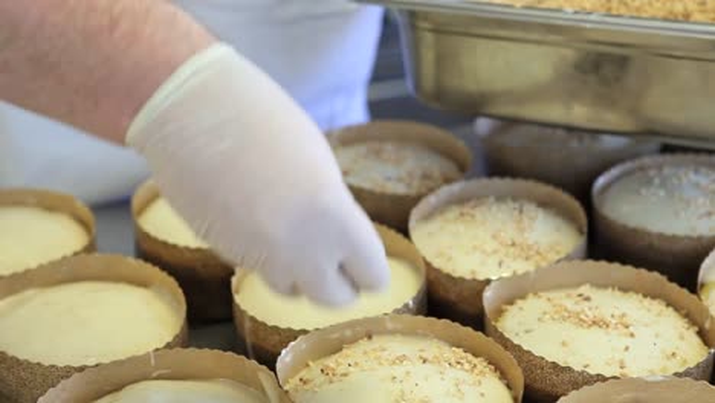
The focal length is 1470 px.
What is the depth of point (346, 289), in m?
0.820
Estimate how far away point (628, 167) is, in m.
1.190
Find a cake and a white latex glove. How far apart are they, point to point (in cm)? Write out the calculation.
Cake: pixel (604, 332), depth ≈ 97.5 cm
White latex glove: pixel (258, 179), depth ≈ 79.2 cm
Offset in the image plane ≈ 23.7 cm
Depth offset = 97.5 - 79.2 = 18.3 cm
Total distance = √(offset in the image plane² + depth offset²) = √(23.7² + 18.3²) = 29.9 cm
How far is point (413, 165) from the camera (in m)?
1.231
